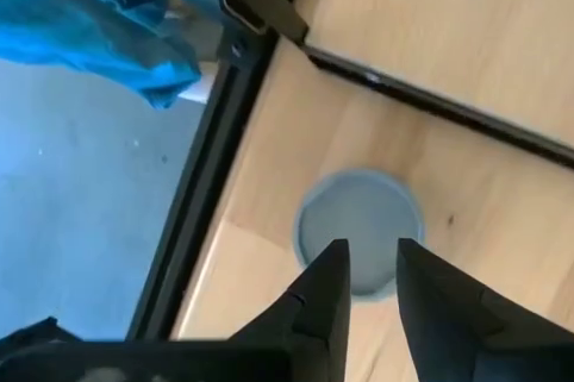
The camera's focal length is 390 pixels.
Is the pale blue-grey lid still farther away than 0.045 m along the line the tool tip is pointing?
A) No
B) Yes
B

